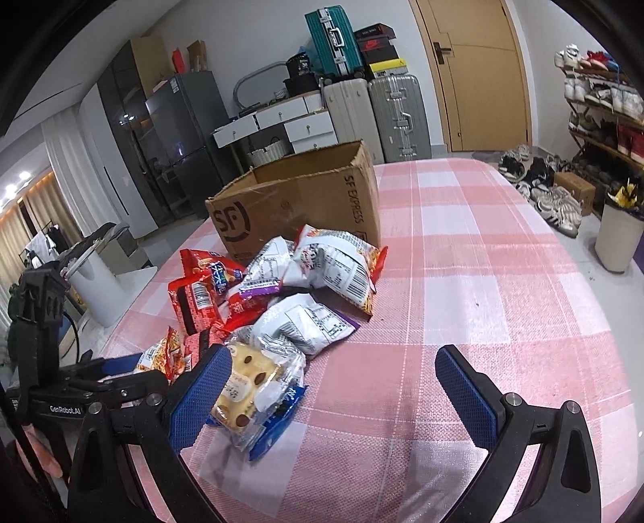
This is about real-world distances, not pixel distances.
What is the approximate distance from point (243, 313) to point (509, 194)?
1.360ft

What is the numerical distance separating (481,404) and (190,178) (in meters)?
2.620

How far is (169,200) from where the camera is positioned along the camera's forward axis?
2.266 metres

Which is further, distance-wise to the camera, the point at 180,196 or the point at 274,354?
the point at 180,196

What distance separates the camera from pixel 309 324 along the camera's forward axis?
0.185 m

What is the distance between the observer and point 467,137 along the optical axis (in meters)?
1.778

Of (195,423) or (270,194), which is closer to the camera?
(195,423)

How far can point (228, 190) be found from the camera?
12.46 inches

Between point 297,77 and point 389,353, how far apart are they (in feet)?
6.376

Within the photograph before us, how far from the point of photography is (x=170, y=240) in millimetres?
2186

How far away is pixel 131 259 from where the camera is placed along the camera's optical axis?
1413 millimetres

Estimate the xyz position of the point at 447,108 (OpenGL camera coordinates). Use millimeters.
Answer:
(1027, 1513, -1645)

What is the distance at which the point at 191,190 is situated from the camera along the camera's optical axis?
209.0 cm

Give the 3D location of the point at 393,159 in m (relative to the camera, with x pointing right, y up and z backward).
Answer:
(0.449, 0.864, -1.623)

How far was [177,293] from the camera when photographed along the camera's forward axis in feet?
0.790

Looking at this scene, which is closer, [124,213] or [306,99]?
[306,99]

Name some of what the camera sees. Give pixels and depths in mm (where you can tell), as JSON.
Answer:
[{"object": "shoe rack", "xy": [618, 115]}, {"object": "table", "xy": [483, 282], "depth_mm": 202}, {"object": "cookie packet", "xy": [250, 386], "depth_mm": 141}, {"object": "white bin", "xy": [616, 237]}]

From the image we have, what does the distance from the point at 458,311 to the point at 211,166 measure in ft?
7.578
